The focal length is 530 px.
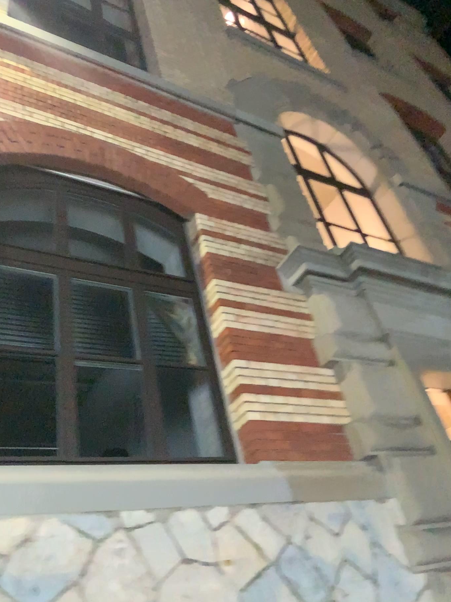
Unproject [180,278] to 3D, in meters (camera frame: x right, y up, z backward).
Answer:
(-0.39, 0.20, -4.64)

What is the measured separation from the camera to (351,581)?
3.11m

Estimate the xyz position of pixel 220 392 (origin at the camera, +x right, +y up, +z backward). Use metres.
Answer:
(-0.04, -0.66, -3.80)

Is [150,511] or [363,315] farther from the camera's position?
[363,315]

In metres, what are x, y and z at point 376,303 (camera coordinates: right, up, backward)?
(1.40, -0.02, -4.87)

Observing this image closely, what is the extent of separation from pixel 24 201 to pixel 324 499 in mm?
3228

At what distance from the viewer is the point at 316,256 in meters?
4.83

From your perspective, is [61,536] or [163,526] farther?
[163,526]

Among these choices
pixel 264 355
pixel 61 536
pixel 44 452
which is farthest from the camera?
pixel 264 355

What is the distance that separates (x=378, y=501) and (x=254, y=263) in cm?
222

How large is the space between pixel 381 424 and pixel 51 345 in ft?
8.16

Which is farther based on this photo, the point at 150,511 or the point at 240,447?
the point at 240,447

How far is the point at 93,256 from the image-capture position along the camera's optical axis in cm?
418

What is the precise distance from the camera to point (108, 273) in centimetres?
409

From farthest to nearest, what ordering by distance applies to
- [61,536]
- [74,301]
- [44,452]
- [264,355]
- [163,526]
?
[264,355], [74,301], [44,452], [163,526], [61,536]

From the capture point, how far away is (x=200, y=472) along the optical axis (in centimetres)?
304

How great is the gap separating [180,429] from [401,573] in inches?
71.4

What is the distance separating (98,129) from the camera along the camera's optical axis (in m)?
4.85

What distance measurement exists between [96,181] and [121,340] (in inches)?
59.6

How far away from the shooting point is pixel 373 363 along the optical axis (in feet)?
14.6

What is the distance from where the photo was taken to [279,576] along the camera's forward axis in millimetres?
2894

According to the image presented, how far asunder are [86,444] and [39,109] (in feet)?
9.47

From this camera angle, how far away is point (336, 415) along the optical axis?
4025 mm
